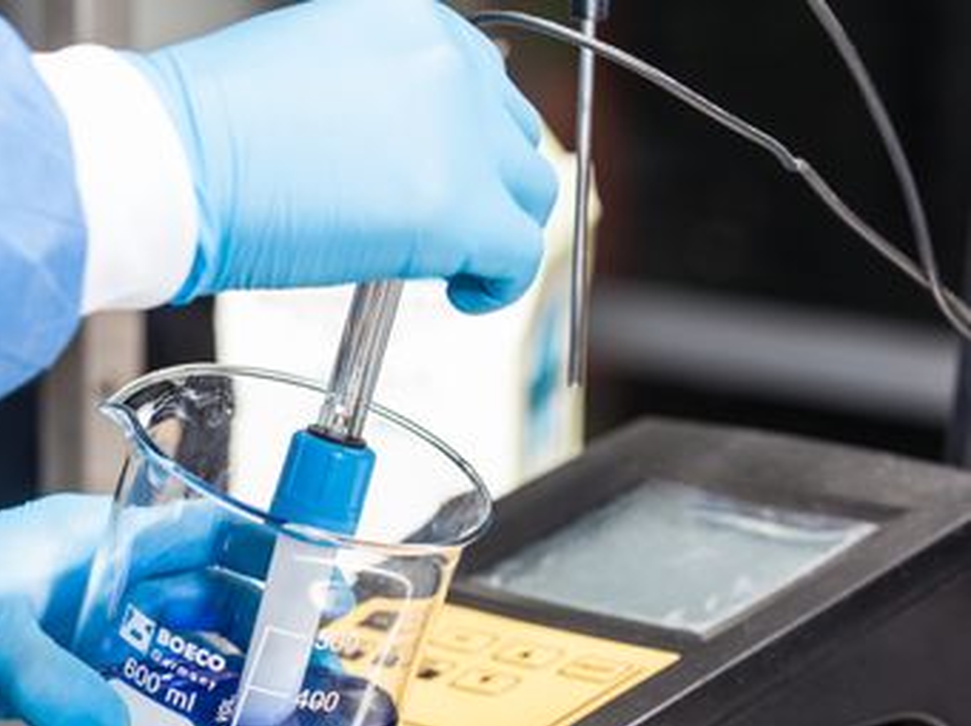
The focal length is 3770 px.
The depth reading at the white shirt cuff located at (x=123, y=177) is 84.3 centimeters.
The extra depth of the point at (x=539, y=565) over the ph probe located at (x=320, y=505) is 19.3 centimeters.
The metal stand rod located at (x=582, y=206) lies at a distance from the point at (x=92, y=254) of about 13.1 centimeters.
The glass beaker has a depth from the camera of 88.0 centimeters.
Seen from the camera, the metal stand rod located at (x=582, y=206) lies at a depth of 90.2 centimeters.
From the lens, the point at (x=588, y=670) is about 98.8 centimeters away.
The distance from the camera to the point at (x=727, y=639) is 98.3 centimeters.
